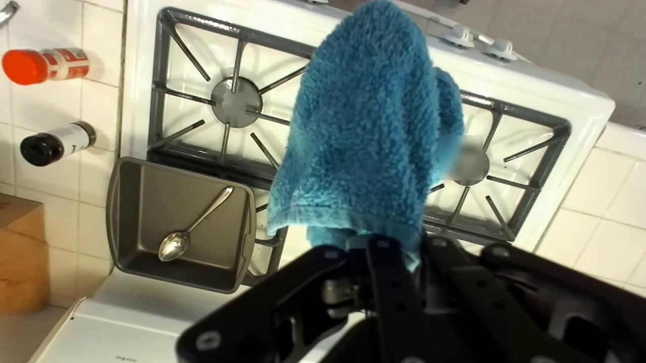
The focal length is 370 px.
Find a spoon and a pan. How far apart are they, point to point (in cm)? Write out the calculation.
Spoon: at (175, 245), depth ≈ 65.8 cm
Pan: at (214, 244), depth ≈ 67.3 cm
Gap across the image ≈ 6.5 cm
Depth gap = 67.3 - 65.8 = 1.5 cm
Straight-line distance = sqrt(gap across the image^2 + depth gap^2) = sqrt(6.5^2 + 1.5^2) = 6.7 cm
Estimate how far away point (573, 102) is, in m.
0.578
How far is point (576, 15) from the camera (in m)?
1.379
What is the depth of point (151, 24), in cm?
55.2
